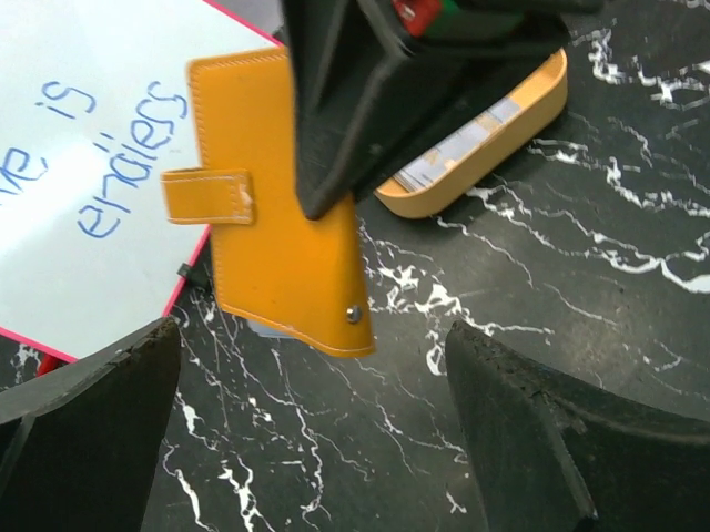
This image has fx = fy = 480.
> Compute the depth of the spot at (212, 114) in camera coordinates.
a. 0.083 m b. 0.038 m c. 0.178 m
c.
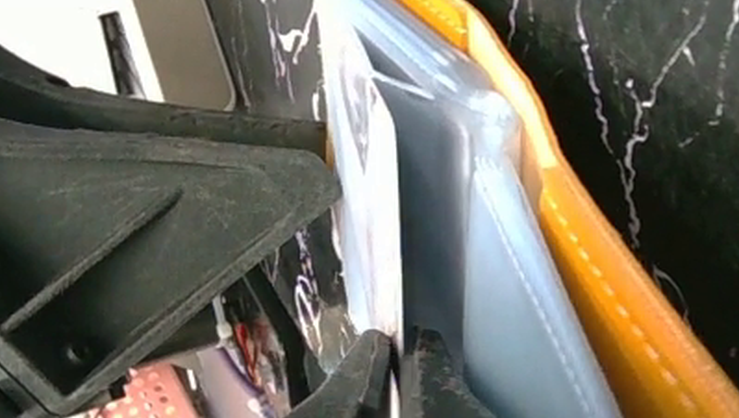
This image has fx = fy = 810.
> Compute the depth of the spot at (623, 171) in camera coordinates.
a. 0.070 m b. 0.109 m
b.
